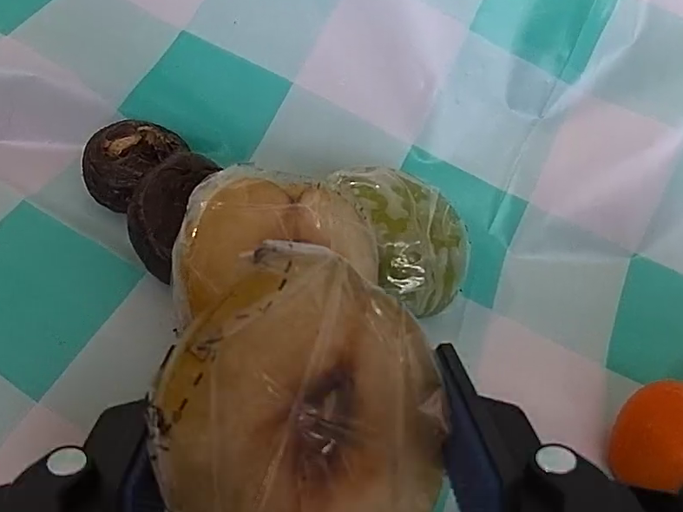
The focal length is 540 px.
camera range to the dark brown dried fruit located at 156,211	160 mm.
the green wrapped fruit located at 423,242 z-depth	173 mm.
